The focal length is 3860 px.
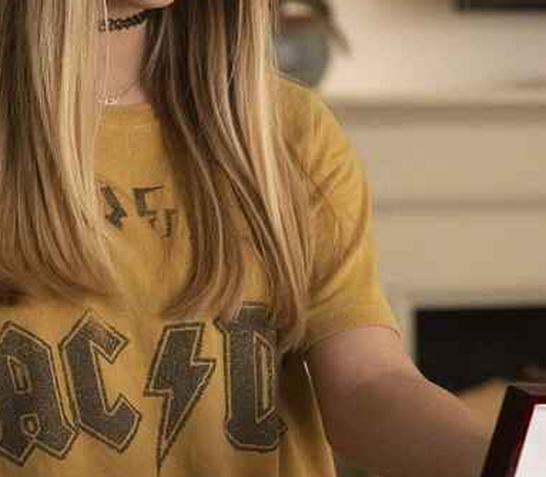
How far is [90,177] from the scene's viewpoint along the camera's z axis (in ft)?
8.65

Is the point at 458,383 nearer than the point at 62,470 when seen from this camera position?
No

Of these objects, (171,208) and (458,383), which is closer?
(171,208)

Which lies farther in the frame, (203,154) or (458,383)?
(458,383)

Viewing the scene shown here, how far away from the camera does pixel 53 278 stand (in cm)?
255

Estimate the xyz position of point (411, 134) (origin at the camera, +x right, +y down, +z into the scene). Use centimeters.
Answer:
(22, -16, 610)

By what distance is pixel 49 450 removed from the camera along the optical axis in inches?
100

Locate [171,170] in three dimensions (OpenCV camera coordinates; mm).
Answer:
(-72, -49, 2743)

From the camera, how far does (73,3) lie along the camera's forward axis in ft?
8.68

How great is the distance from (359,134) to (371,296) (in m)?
3.22

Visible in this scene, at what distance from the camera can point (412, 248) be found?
6189 mm

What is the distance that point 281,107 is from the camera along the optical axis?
2.92m

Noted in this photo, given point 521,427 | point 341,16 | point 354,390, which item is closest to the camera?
point 521,427

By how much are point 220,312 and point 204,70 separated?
0.25 meters

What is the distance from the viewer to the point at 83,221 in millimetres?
2577

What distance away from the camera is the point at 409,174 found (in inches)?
241

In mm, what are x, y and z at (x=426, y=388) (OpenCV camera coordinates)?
(107, 104, 2692)

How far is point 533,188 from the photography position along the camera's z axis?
6.23 metres

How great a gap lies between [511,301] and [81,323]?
149 inches

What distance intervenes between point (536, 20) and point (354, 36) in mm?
356

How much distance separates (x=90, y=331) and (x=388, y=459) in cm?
24

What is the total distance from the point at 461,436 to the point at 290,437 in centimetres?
22

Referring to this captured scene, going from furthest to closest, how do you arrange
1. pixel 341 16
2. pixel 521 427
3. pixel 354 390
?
pixel 341 16, pixel 354 390, pixel 521 427
